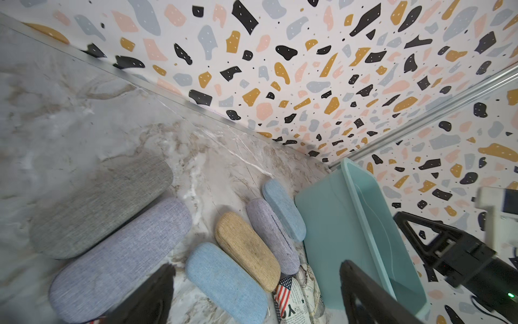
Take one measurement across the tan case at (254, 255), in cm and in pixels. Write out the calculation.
Real span ≈ 15.6 cm
Opposite edges: (219, 220), (279, 279)
Apparent span = √((279 − 219)² + (279 − 220)²) = 84 px
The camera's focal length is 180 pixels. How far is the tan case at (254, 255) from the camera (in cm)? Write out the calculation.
Distance from the camera = focal length × real span ÷ apparent span = 180 × 15.6 ÷ 84 = 33.4 cm
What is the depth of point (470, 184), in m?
0.54
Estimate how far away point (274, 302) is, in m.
0.35
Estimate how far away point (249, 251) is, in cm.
32.0
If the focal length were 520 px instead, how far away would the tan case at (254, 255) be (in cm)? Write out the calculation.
Distance from the camera = focal length × real span ÷ apparent span = 520 × 15.6 ÷ 84 = 96.6 cm
